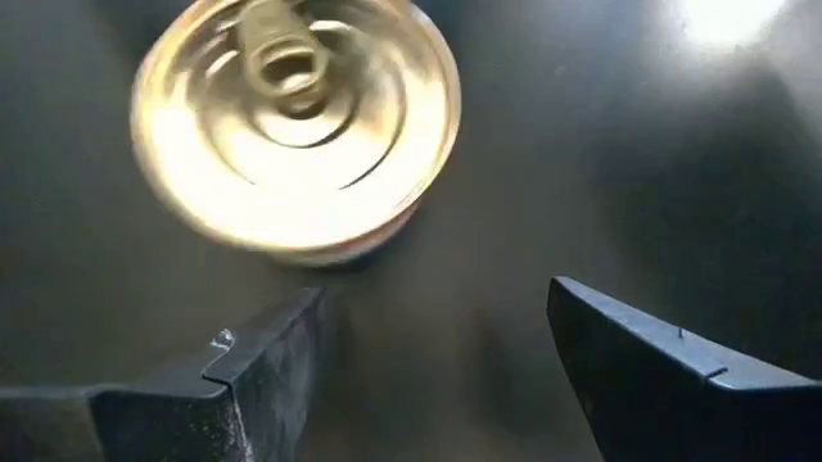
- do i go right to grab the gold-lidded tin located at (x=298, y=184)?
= nope
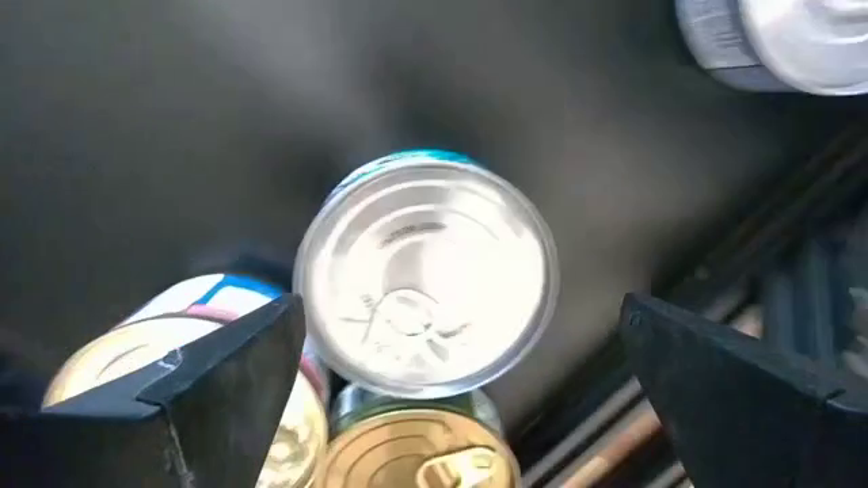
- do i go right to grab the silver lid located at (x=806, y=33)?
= yep
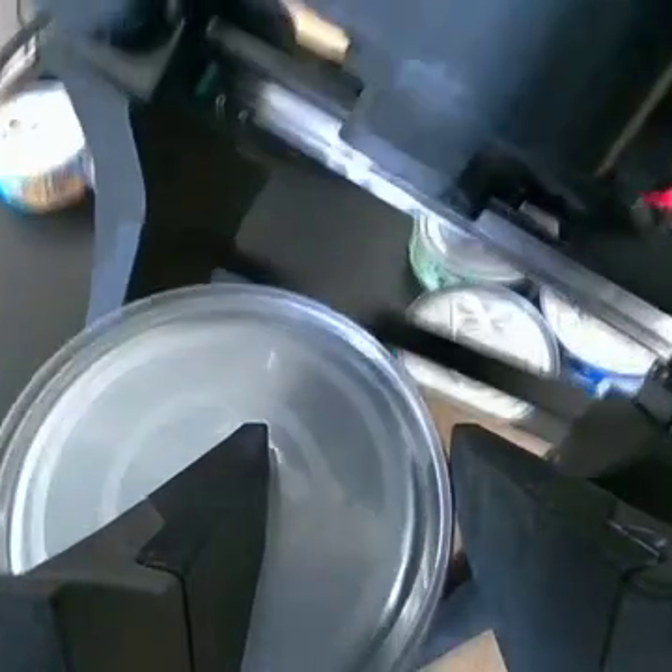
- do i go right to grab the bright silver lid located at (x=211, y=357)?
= nope
